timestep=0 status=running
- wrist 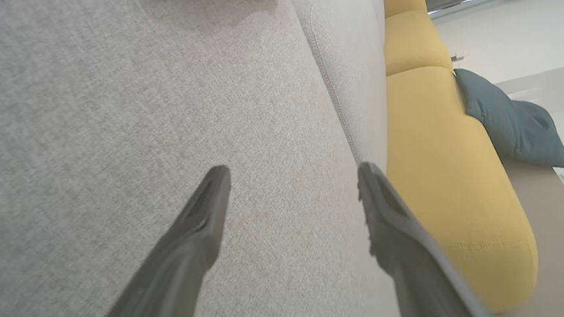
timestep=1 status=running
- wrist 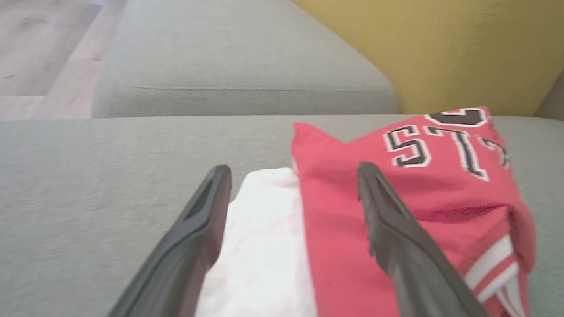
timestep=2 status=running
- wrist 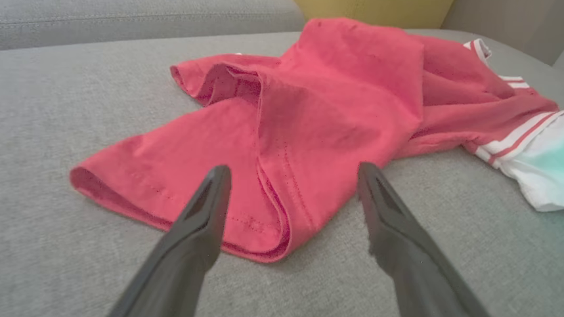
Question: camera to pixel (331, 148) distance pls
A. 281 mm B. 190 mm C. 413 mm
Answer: B

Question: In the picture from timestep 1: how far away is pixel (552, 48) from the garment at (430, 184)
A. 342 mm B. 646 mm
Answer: B

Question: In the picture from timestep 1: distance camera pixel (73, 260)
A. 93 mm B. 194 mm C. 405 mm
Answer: B

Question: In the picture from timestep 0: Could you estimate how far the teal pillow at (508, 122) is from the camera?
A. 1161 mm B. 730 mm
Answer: A

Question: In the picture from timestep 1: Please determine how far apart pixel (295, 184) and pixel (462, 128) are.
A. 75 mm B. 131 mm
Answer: B

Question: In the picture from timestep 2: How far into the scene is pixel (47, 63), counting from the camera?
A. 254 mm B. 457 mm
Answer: A

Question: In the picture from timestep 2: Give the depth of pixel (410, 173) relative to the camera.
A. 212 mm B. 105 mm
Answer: A

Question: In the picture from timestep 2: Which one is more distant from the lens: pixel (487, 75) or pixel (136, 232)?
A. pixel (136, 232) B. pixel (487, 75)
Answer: B

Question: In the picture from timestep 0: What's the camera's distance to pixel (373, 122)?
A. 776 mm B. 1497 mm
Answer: A

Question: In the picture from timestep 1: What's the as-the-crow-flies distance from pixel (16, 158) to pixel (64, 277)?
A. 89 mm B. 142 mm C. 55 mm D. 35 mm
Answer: B

